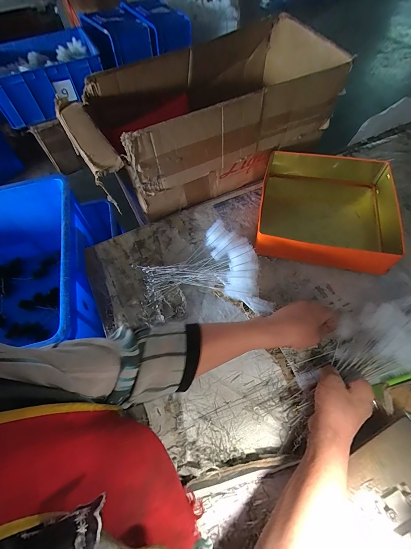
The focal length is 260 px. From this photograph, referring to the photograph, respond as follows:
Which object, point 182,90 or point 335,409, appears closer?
point 335,409

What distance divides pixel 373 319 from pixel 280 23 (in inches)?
26.90

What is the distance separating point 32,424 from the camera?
18.0 cm

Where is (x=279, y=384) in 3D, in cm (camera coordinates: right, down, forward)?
(11.8, 17.5, 40.8)

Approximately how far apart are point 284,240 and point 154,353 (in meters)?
0.30

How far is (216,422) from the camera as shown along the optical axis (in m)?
0.39

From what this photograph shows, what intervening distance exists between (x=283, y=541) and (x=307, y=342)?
20.6 centimetres

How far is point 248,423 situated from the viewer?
1.258ft

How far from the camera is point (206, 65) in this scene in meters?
0.61

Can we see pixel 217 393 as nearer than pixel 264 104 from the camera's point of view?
Yes

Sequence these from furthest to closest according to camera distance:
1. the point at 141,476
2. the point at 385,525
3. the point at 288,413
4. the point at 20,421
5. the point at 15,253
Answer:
the point at 15,253 > the point at 288,413 > the point at 385,525 > the point at 141,476 > the point at 20,421

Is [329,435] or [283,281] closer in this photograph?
[329,435]

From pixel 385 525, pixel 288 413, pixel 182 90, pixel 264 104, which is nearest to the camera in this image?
pixel 385 525

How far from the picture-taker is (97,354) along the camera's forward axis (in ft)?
0.91

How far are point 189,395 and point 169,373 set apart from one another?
0.370 feet

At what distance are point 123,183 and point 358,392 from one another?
58.8 cm

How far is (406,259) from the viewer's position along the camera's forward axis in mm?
502

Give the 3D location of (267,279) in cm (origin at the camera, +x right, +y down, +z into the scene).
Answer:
(11.8, 1.0, 48.6)

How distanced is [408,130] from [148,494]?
0.99m

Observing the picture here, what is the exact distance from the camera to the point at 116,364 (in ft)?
0.92

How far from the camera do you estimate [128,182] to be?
23.13 inches

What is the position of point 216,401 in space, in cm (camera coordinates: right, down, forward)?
(1.7, 19.8, 40.0)

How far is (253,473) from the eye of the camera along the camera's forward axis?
34.4cm
